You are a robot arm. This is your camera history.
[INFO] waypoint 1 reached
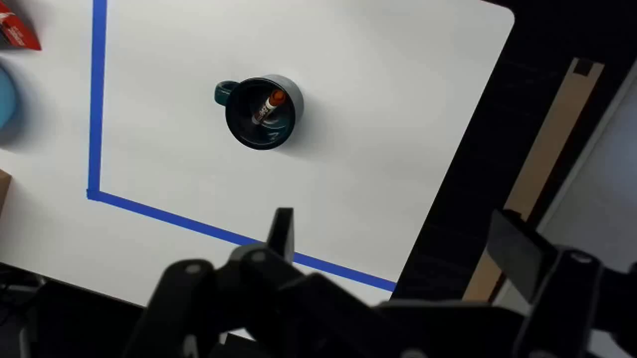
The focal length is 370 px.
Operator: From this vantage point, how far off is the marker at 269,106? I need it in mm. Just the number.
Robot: 523
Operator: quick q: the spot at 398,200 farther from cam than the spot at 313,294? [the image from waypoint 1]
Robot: Yes
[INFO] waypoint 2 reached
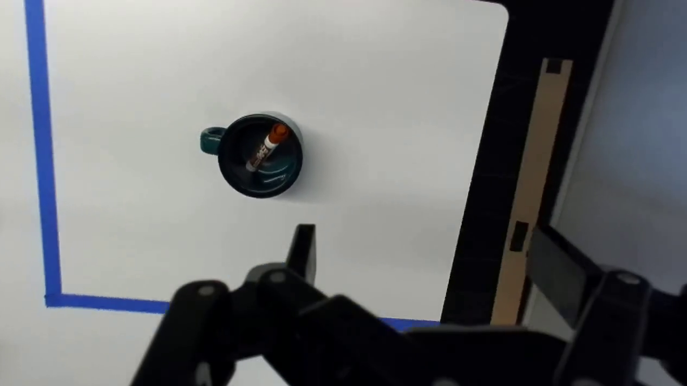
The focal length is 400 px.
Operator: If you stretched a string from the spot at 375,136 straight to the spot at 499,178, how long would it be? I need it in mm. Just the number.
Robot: 971
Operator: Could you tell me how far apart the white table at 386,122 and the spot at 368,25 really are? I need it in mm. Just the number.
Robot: 134
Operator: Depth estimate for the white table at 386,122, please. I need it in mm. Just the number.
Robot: 576
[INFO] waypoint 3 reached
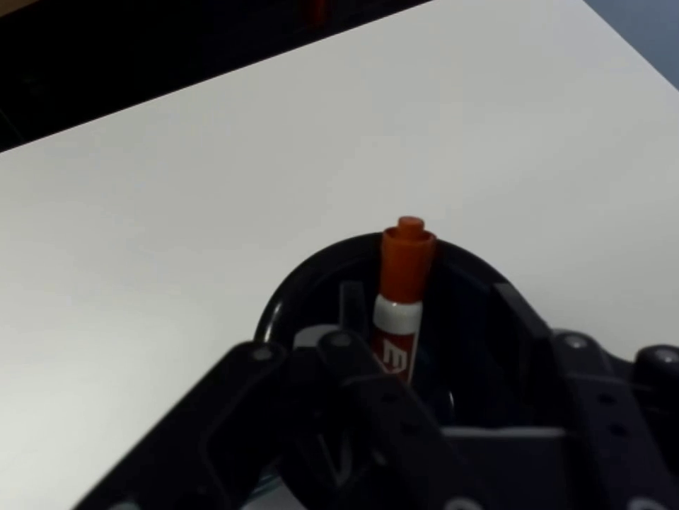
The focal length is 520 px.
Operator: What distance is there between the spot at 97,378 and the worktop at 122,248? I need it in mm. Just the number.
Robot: 70
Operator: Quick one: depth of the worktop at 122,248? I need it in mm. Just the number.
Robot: 277
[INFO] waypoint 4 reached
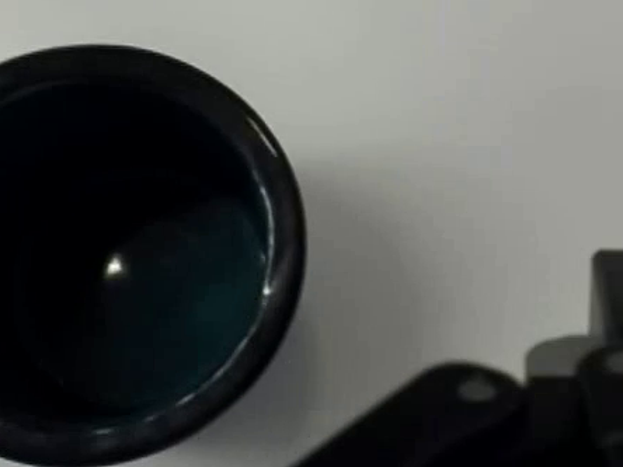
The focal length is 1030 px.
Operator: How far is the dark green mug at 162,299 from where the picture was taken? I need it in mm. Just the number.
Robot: 349
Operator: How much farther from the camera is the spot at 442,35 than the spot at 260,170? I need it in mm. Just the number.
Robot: 104
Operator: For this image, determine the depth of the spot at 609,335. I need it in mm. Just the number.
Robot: 139
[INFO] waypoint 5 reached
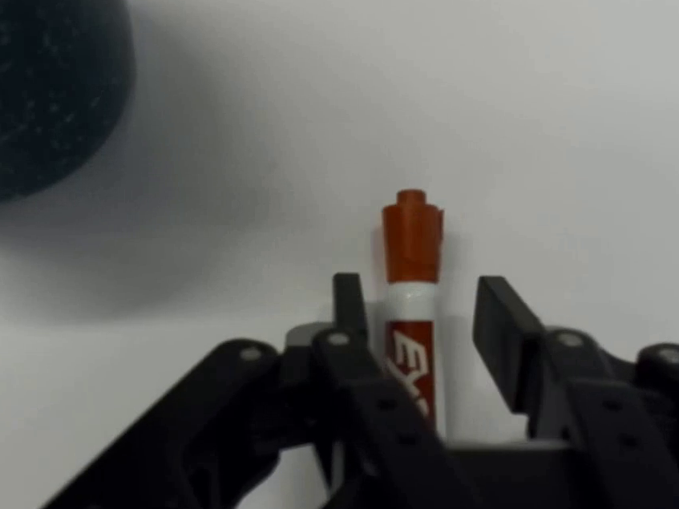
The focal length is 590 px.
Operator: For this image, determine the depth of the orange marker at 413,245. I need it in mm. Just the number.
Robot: 180
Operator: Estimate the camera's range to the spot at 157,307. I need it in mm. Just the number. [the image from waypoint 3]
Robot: 265
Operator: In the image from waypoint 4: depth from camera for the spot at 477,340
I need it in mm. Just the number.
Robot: 354
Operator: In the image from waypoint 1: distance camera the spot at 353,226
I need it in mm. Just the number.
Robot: 679
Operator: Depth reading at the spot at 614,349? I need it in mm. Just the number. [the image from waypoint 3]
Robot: 281
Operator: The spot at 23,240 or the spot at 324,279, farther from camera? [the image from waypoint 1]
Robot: spot at 23,240
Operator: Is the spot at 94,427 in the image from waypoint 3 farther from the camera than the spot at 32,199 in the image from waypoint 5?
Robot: Yes
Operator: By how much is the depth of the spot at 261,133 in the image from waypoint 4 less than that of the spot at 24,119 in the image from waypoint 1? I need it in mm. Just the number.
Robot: 415
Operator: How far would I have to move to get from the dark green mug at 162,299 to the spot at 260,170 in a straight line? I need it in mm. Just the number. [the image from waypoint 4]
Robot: 96
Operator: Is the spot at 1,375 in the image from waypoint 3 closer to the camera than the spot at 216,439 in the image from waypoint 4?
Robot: Yes
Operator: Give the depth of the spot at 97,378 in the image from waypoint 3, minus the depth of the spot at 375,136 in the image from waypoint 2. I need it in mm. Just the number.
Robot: -333
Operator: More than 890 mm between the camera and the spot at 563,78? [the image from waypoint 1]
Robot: Yes
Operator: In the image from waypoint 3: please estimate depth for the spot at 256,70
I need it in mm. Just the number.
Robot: 341
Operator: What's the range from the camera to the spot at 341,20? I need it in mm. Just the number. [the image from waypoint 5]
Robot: 207
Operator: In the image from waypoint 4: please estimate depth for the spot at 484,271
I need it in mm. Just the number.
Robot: 358
